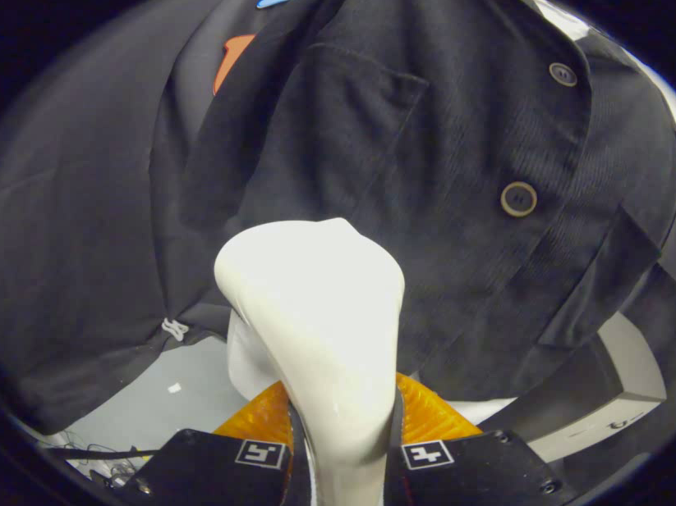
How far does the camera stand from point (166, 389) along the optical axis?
0.745 m

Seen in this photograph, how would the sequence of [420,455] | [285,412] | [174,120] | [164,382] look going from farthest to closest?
[164,382]
[174,120]
[285,412]
[420,455]

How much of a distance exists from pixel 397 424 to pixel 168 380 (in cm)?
112.7

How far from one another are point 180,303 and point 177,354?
0.988 feet

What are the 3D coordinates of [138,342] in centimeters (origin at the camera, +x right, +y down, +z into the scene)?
(-80.9, 38.6, 76.5)

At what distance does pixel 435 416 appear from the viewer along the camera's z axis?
0.083 m

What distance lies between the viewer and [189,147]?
0.631 meters

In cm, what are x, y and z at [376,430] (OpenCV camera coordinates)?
(1.5, 8.4, 8.4)

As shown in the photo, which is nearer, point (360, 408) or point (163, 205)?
point (360, 408)

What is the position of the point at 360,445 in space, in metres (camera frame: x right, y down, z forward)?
(0.008, 0.091, 0.080)

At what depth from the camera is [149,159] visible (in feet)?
1.848

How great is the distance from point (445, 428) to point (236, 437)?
0.260 ft

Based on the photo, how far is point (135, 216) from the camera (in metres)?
0.591

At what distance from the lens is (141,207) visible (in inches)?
23.63

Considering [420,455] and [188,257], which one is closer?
[420,455]

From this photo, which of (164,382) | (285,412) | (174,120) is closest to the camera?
(285,412)

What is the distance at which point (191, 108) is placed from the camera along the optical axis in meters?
0.551

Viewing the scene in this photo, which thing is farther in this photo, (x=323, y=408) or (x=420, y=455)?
(x=323, y=408)

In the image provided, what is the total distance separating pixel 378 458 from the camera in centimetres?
7.7

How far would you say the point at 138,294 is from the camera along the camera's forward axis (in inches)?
27.46

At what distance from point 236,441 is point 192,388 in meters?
1.077

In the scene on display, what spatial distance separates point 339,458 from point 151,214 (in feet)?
2.748

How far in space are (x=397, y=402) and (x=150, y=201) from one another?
2.735 feet
